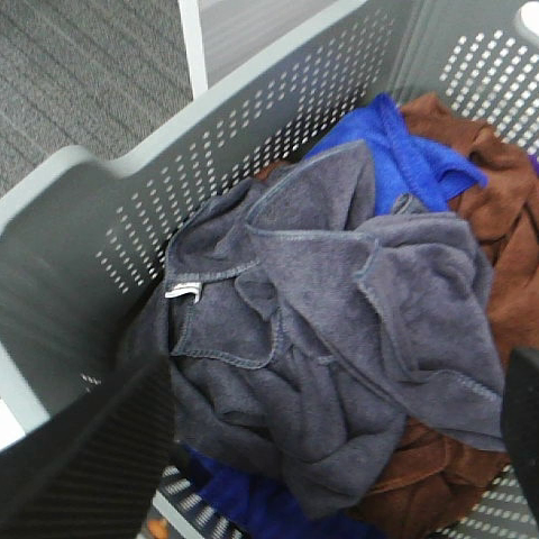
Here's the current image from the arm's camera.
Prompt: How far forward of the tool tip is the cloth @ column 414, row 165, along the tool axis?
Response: Roughly 286 millimeters

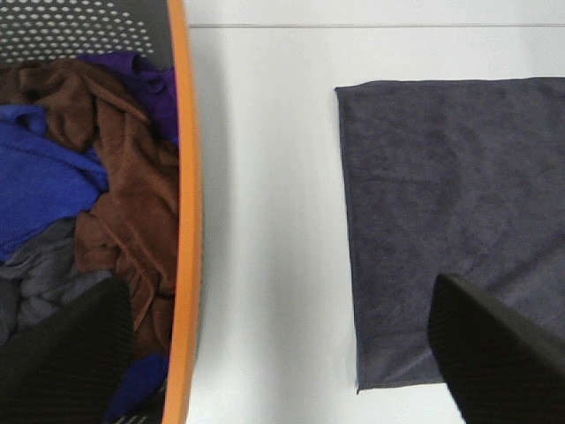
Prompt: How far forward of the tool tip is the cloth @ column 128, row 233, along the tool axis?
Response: Roughly 233 millimeters

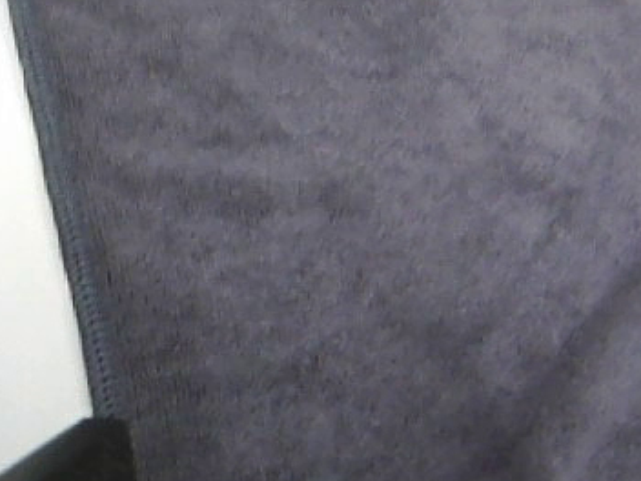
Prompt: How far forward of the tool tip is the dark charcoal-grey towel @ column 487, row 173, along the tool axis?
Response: Roughly 153 millimeters

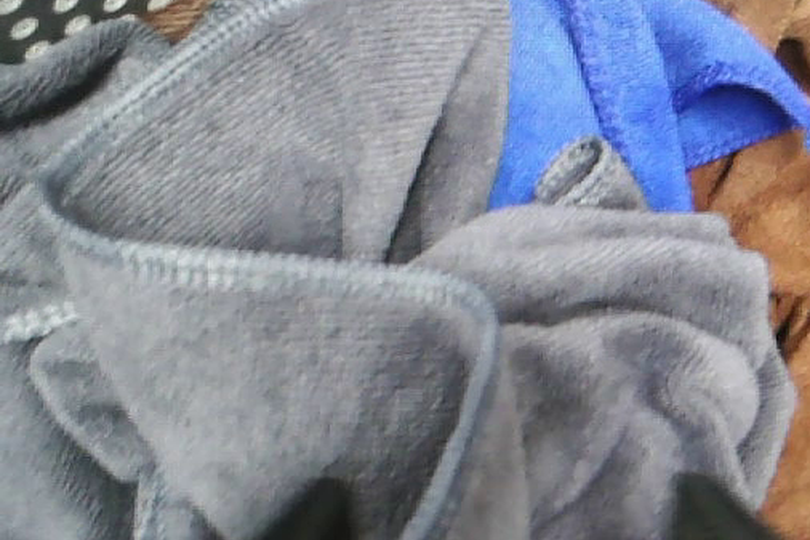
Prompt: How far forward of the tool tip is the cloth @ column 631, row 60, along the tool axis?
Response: Roughly 108 millimeters

